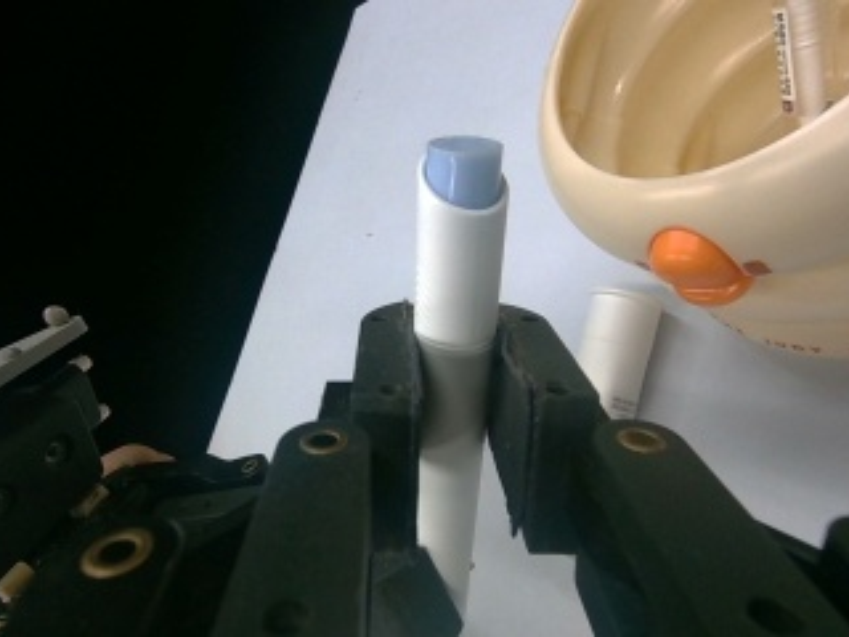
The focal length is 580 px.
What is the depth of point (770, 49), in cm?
16.6
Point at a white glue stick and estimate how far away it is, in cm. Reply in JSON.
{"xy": [622, 325], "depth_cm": 19.6}
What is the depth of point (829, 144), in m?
0.089
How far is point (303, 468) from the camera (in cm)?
6.8
